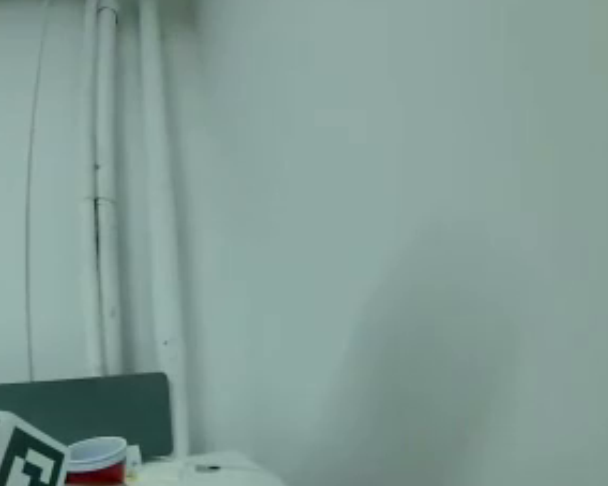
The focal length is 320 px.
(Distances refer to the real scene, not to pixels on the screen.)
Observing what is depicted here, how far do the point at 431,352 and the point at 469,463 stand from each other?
16.6cm

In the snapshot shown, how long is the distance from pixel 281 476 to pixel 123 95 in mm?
1421

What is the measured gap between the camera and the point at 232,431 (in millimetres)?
911

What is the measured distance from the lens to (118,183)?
3.290 feet

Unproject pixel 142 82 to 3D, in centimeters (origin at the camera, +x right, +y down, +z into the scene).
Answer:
(-56.3, -66.0, 116.9)

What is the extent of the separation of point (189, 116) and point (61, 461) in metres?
1.32

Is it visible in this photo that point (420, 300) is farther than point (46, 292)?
No

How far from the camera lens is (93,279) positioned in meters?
0.78

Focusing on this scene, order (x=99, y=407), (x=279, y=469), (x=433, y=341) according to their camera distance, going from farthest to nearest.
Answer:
(x=279, y=469) → (x=99, y=407) → (x=433, y=341)

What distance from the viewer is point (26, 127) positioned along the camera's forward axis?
2.917 ft

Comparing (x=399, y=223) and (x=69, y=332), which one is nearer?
(x=399, y=223)

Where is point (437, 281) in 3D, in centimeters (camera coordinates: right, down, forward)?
(19.6, 4.8, 49.7)

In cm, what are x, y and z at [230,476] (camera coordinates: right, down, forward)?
(-13.5, 52.1, 60.2)

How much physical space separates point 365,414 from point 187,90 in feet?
4.33

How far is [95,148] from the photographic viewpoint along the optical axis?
94.2 centimetres

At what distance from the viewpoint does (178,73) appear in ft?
4.32

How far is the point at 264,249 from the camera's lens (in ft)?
3.03

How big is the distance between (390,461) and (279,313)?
1.473ft

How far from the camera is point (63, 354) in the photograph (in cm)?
71.7

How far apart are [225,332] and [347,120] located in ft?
2.32

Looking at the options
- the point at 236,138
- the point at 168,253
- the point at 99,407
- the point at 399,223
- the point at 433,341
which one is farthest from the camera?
the point at 236,138

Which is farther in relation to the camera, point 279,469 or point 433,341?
point 279,469

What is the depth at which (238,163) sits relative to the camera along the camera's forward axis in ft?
3.53
